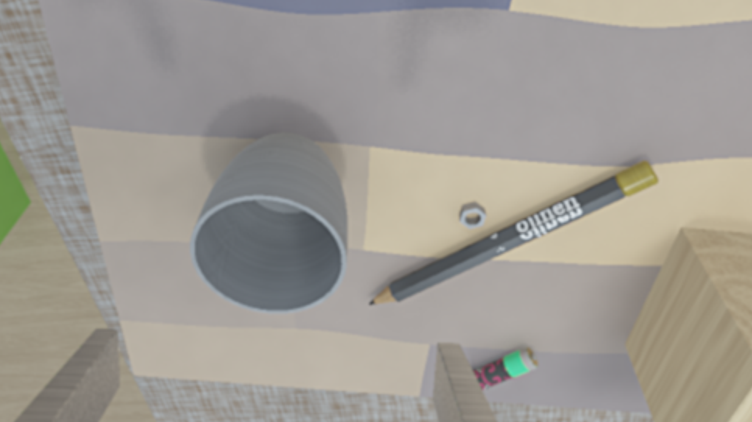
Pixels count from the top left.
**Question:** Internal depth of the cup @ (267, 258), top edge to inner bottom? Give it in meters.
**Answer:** 0.049

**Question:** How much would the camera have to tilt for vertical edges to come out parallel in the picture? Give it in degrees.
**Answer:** 52

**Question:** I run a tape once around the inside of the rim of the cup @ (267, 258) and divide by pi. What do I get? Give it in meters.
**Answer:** 0.051

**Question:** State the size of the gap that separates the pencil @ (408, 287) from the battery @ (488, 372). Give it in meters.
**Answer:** 0.062

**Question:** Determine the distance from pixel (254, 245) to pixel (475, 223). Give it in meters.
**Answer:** 0.092

